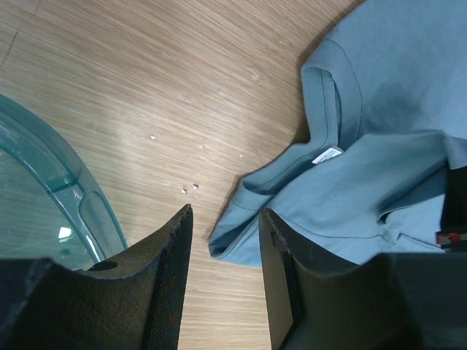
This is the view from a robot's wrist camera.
<question>To make more packing room between the gripper and the white label at [331, 152], which direction should the white label at [331, 152] be pushed, as seen from the camera, left or right?</question>
<answer>Right.</answer>
<question>Does the white label at [331, 152] appear somewhere other than left of the photo's centre?</question>
<answer>Yes.</answer>
